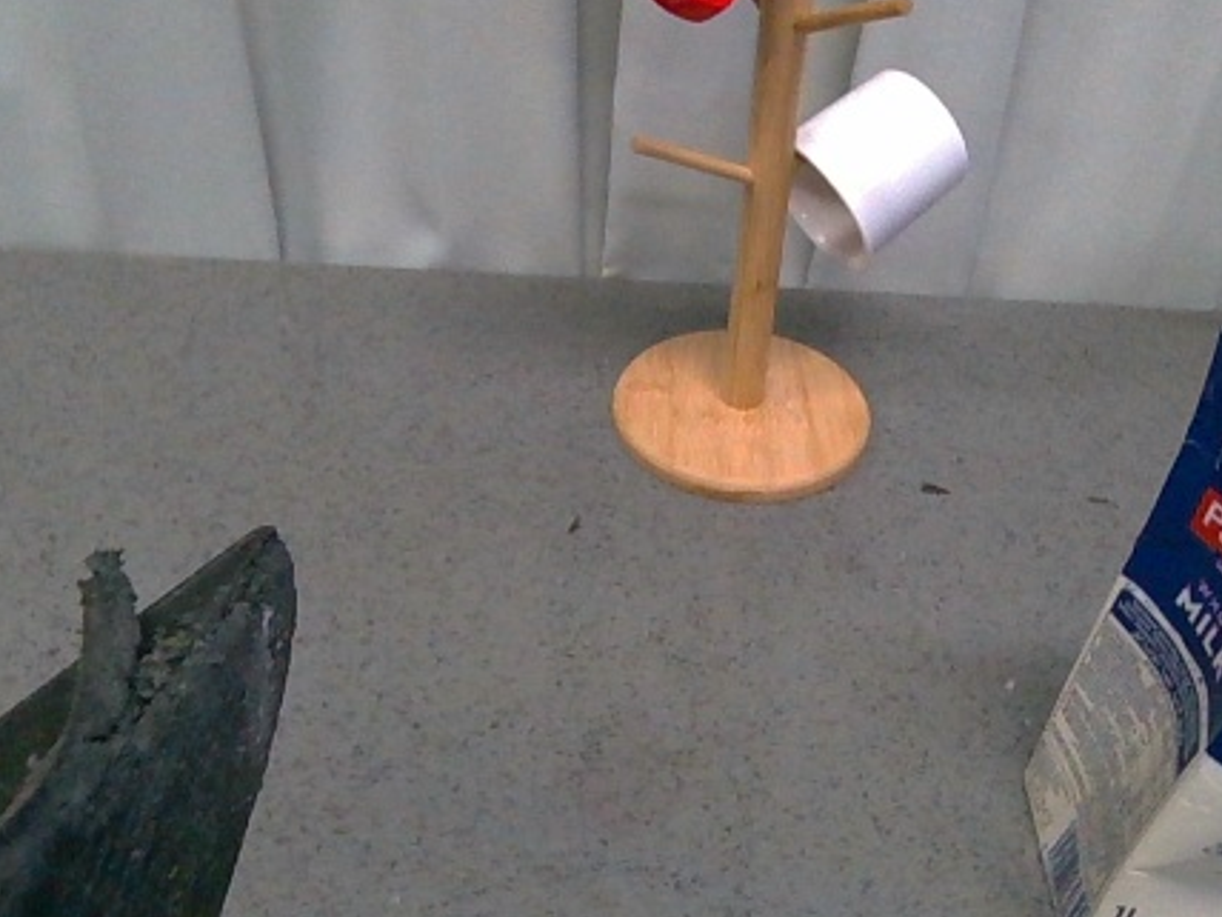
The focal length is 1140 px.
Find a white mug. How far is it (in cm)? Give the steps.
Position in the image: (880, 152)
Opposite edges: (800, 222), (941, 101)
Span in pixels = √((941 - 800)² + (222 - 101)²) = 186 px
True span ≈ 8.4 cm
Depth = focal length · true span / span in pixels = 1140 · 8.4 / 186 = 51.5 cm
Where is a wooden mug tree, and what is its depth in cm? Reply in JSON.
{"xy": [743, 415], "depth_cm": 56.3}
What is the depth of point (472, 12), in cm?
60.1
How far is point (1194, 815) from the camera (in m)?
0.300
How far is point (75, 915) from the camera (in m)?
0.068
